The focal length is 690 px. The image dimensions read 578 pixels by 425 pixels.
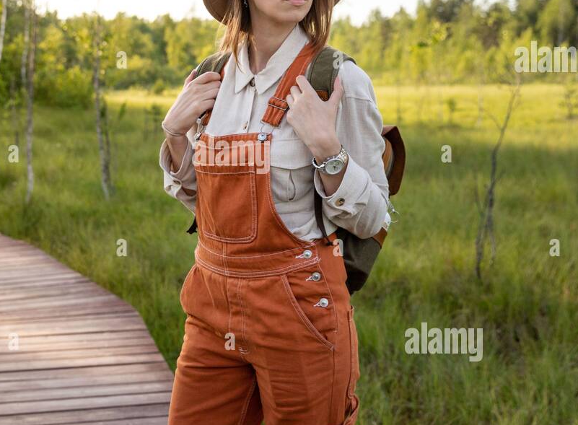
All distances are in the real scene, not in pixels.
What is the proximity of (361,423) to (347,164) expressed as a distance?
229 centimetres

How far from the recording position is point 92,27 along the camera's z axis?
899 cm

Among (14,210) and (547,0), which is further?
(547,0)

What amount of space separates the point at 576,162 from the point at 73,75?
916 centimetres

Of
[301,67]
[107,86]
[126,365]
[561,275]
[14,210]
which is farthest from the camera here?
[107,86]

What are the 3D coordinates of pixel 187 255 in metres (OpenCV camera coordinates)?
(-0.84, 0.35, 5.75)

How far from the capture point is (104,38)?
9.42 metres

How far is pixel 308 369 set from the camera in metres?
1.67

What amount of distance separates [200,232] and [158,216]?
18.3 feet

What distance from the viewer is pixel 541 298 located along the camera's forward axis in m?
5.10

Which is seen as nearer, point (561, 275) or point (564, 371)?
point (564, 371)

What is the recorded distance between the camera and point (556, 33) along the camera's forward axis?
173 feet

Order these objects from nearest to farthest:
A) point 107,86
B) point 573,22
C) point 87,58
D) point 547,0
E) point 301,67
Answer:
point 301,67, point 107,86, point 87,58, point 573,22, point 547,0

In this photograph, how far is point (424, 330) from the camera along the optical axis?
4543mm

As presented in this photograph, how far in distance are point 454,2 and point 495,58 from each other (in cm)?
3929

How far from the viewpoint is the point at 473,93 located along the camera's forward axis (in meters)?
27.6

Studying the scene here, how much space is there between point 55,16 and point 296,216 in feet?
29.7

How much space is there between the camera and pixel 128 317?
15.0 ft

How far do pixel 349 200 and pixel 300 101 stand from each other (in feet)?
0.84

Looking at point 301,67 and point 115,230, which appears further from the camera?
point 115,230

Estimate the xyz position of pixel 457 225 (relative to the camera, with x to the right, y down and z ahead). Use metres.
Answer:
(1.62, 0.12, 6.88)

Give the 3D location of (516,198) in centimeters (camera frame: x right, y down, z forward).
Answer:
(258, -16, 817)

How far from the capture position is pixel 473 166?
10.2m
